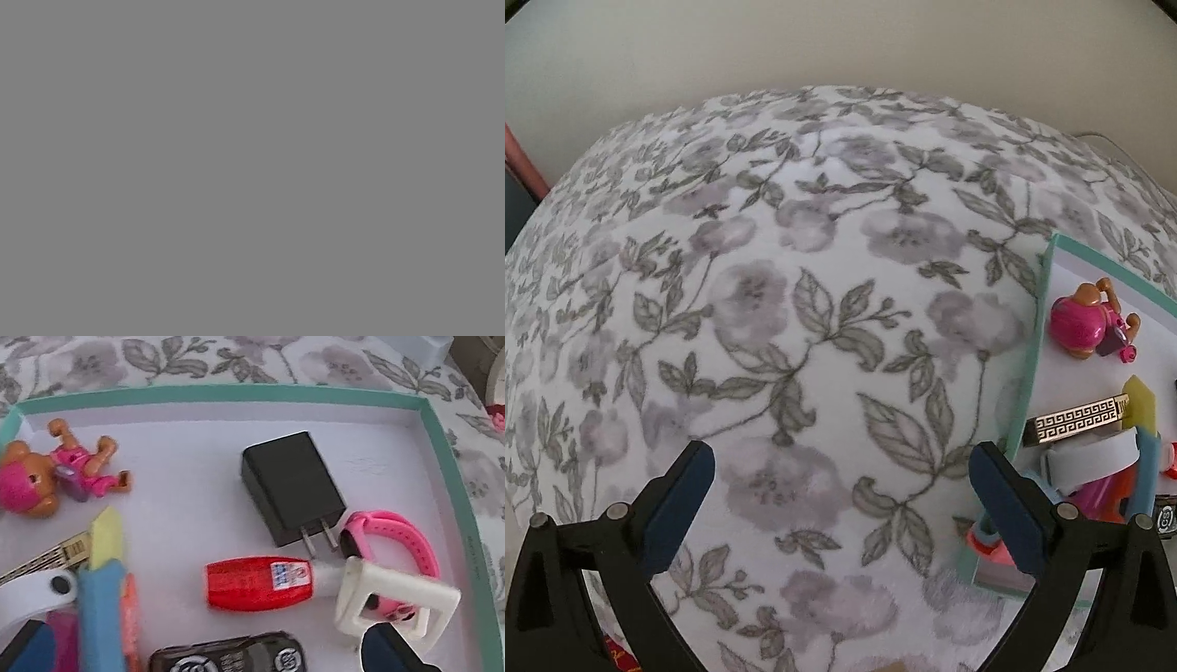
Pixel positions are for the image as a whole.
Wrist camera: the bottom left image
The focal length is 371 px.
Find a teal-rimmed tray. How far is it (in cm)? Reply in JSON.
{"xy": [464, 507], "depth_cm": 18.0}
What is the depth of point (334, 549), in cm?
18.6
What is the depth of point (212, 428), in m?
0.242
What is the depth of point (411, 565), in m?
0.189
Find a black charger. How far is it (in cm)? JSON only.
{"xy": [292, 485], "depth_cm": 18.7}
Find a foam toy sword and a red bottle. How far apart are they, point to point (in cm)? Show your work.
Foam toy sword: at (103, 620), depth ≈ 14.7 cm
Red bottle: at (253, 582), depth ≈ 17.0 cm
Gap in the image plane ≈ 6.6 cm
Depth gap = 17.0 − 14.7 = 2.3 cm
Distance = √(gap in the image plane² + depth gap²) = √(6.6² + 2.3²) = 7.0 cm
